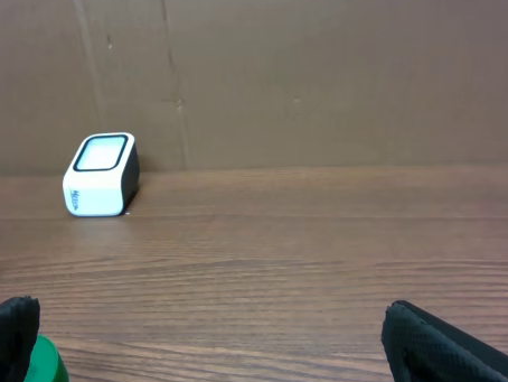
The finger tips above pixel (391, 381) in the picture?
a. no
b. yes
b. yes
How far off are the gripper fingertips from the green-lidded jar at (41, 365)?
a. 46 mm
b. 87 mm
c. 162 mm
c. 162 mm
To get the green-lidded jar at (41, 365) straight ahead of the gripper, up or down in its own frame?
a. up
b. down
b. down
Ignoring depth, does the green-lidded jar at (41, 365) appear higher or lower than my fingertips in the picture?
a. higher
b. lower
b. lower
